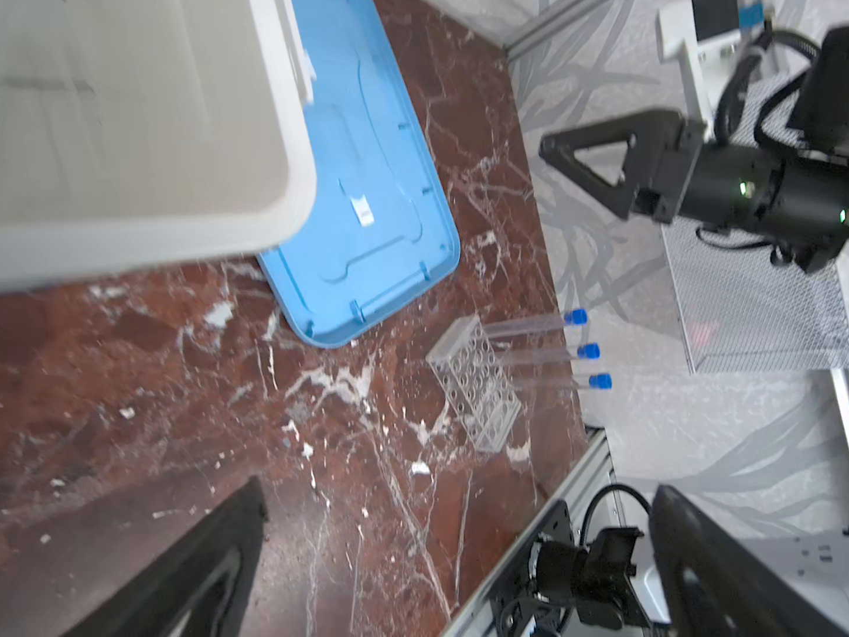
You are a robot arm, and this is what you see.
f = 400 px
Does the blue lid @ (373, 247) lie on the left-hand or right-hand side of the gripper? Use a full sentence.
To bring the tool in line with the blue lid @ (373, 247), nudge it left.
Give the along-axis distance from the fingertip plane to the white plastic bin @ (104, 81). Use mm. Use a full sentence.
The gripper's remaining advance to be level with the white plastic bin is 226 mm.
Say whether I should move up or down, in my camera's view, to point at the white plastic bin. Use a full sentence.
The gripper, to aim squarely at the white plastic bin, must move in the image up.
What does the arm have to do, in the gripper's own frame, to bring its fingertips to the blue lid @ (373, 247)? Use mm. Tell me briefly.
You'd move 81 mm left, 65 mm down and 324 mm forward.
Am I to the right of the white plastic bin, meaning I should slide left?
Yes.
